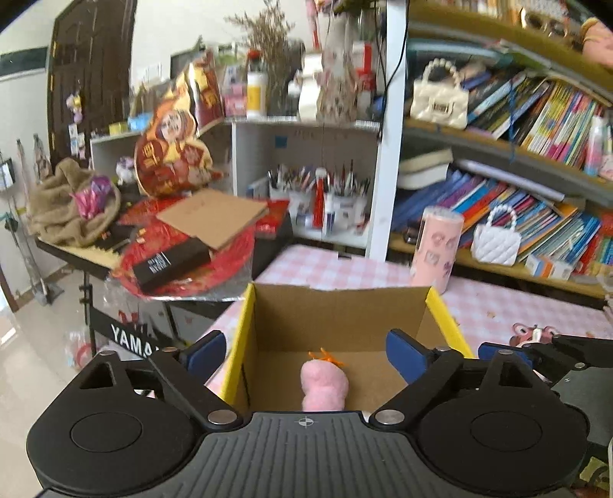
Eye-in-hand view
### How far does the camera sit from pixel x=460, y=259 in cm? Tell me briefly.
It's about 60.8cm away.

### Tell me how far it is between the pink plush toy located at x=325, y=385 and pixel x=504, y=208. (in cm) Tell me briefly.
About 58.1cm.

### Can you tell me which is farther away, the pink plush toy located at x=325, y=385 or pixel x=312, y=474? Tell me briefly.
The more distant is the pink plush toy located at x=325, y=385.

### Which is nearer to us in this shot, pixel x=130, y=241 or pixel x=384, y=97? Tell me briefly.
I'd say pixel x=384, y=97.

